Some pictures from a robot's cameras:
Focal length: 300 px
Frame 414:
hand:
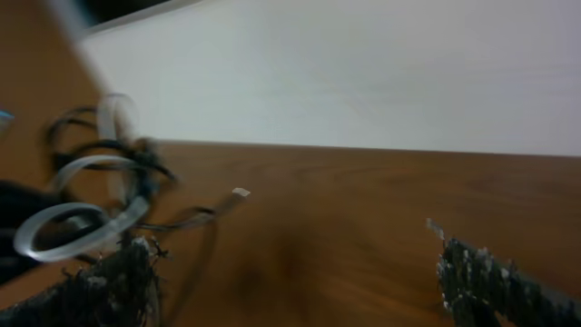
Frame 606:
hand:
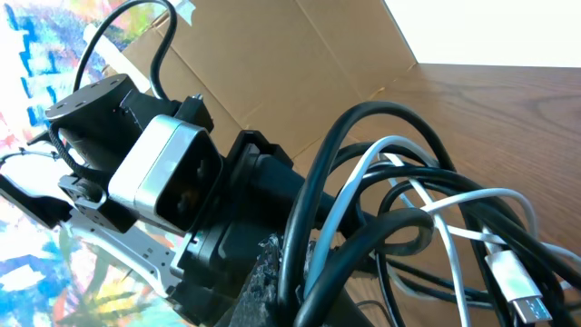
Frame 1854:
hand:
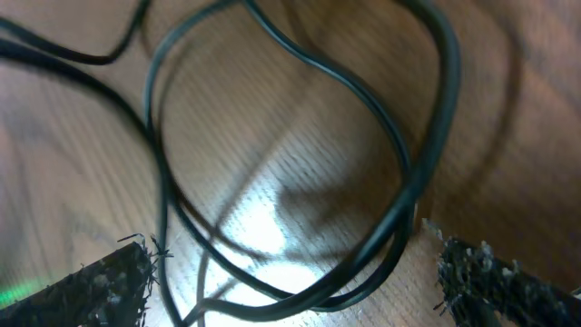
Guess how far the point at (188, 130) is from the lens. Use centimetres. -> 16.1
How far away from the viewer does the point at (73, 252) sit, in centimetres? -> 19.6
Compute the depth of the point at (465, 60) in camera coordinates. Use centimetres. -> 11.2
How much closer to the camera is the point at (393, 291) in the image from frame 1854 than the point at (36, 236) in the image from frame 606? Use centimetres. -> 89.4
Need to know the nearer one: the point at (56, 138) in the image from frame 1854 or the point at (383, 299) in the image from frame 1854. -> point at (383, 299) in the image from frame 1854
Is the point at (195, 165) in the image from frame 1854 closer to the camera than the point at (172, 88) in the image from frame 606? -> yep
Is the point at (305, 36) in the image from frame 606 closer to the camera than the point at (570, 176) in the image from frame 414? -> nope
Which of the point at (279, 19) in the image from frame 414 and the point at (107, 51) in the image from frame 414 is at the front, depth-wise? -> point at (279, 19) in the image from frame 414
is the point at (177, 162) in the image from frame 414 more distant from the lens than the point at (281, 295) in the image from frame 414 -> yep
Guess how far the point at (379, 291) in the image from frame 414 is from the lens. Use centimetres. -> 38.0
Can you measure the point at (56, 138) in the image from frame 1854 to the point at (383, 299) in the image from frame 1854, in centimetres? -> 22.8
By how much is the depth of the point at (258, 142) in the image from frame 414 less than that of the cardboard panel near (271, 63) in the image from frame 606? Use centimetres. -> 15.3
